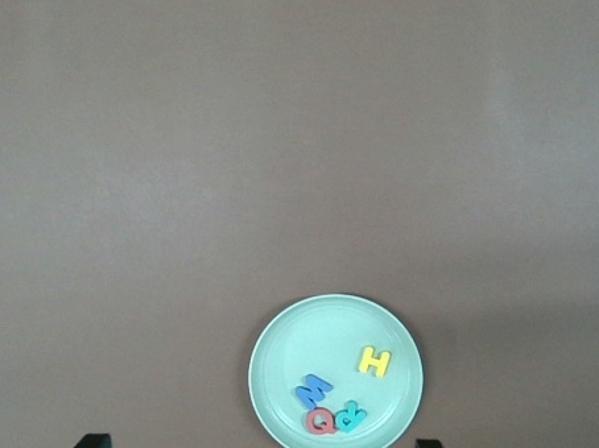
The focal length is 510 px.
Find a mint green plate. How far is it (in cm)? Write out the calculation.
Pixel: (321, 336)
Edges: (250, 378), (422, 378)
Apparent span = 422 - 250 = 172 px
Actual span: about 19.9 cm
Distance from the camera = focal length * actual span / apparent span = 510 * 19.9 / 172 = 59.0 cm
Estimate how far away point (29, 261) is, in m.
0.607
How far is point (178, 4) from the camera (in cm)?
58.1
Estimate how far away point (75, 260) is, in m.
0.607
